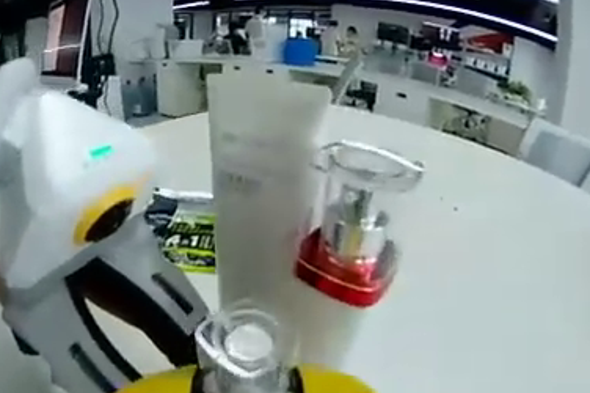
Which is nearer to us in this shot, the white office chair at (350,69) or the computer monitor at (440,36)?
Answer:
The white office chair.
